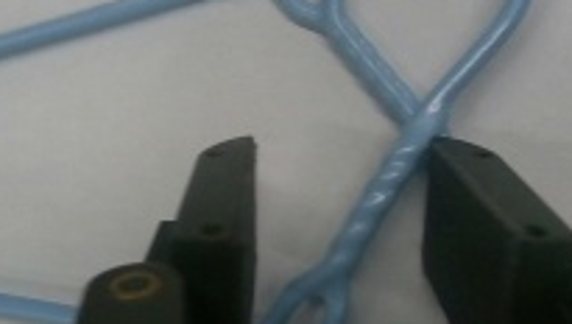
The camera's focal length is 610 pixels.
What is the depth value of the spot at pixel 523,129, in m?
0.110 m

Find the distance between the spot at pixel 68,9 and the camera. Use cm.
13.8 cm

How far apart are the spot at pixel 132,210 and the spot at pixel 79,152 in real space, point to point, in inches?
0.7 in

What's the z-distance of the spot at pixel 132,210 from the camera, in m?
0.125 m

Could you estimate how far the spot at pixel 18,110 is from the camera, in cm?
13.6 cm

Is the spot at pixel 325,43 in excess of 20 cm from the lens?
nope

